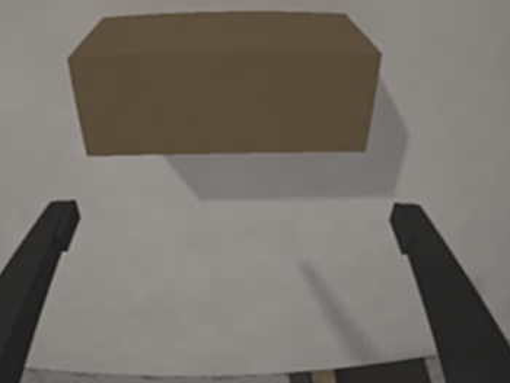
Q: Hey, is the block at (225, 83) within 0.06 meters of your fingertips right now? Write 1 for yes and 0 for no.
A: 0
